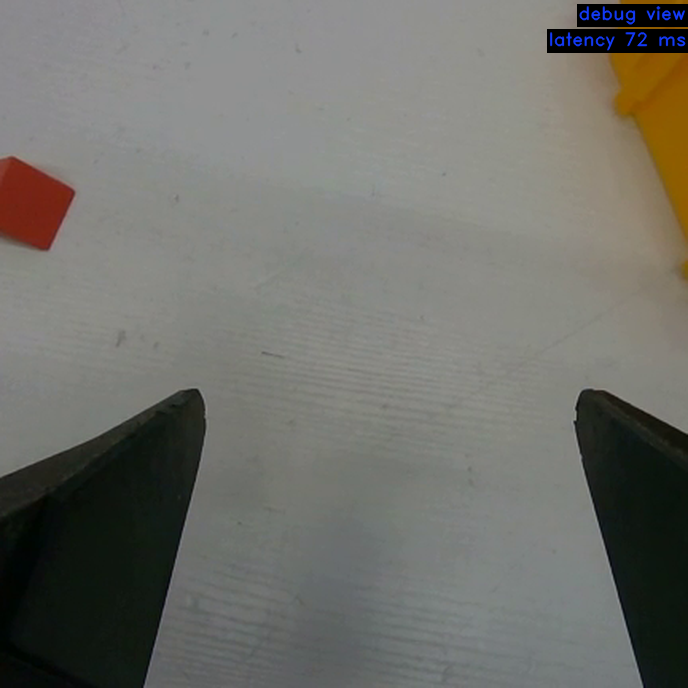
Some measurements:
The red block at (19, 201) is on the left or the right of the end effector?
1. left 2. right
1
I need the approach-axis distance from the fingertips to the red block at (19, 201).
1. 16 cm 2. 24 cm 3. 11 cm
3
